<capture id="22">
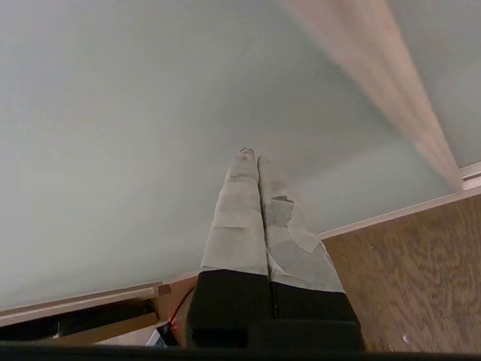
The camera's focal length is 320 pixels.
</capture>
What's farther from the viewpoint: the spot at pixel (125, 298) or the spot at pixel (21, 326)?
the spot at pixel (125, 298)
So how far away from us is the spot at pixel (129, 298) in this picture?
1.197 meters
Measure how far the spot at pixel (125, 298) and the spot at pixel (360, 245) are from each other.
0.817 meters
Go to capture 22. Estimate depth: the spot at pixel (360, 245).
0.845 meters
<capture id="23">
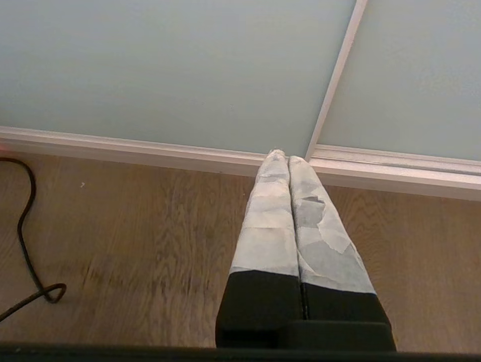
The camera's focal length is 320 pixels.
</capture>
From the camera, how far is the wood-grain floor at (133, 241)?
0.754 meters
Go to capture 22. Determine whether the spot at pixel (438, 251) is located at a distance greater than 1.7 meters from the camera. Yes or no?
no
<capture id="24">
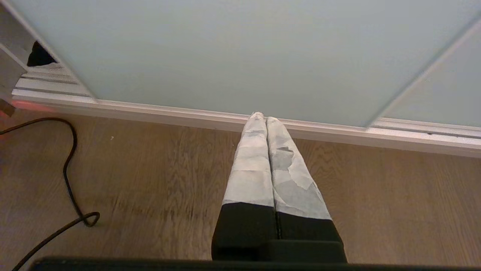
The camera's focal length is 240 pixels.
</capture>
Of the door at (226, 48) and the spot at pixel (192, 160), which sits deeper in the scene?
the spot at pixel (192, 160)
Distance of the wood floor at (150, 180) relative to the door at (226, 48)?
0.470 meters
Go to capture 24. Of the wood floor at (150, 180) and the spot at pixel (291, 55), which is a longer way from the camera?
the wood floor at (150, 180)
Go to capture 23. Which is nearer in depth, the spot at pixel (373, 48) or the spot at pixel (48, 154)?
the spot at pixel (373, 48)
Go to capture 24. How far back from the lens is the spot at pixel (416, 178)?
0.786 meters
